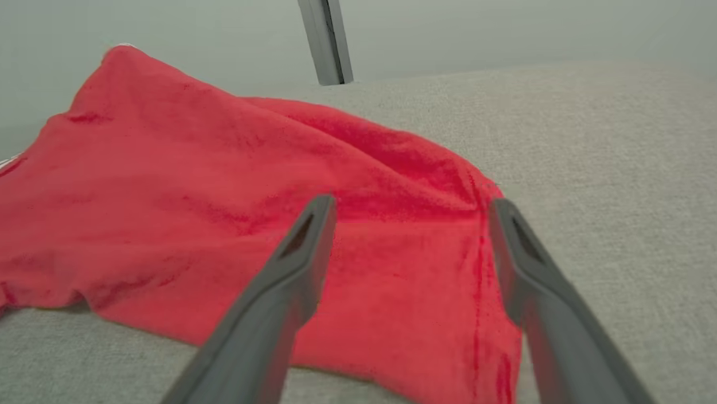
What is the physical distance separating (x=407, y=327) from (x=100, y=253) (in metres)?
0.154

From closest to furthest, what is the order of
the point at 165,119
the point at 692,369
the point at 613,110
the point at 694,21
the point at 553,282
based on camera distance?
the point at 553,282 < the point at 692,369 < the point at 613,110 < the point at 165,119 < the point at 694,21

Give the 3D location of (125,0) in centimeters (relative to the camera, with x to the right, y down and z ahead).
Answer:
(-36.7, -31.9, 64.6)

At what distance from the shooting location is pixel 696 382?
0.127 m

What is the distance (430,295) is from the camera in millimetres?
174

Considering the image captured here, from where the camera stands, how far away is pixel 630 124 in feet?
0.837

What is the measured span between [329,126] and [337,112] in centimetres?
1.1

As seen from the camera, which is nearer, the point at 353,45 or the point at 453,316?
the point at 453,316

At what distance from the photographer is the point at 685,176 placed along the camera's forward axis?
20.6 cm

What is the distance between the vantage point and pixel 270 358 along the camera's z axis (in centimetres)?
7.0

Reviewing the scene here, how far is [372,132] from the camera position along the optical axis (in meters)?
0.241

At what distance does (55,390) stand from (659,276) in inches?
10.76

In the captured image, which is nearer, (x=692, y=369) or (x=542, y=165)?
(x=692, y=369)

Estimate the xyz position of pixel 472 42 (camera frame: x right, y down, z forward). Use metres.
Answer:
(0.189, -0.267, 0.617)

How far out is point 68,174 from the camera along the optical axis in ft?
1.010

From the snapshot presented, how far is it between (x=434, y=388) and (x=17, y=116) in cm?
98.2

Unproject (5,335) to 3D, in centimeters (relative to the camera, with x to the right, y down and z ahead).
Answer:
(-17.3, 6.5, 21.1)

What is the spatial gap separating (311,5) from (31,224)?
0.494 metres

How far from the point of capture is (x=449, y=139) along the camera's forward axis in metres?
0.274

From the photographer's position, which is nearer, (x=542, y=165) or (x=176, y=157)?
(x=542, y=165)

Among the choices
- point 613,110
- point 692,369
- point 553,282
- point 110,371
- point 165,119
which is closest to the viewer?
point 553,282

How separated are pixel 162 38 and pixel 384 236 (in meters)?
0.655

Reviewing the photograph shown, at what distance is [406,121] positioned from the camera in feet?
1.005
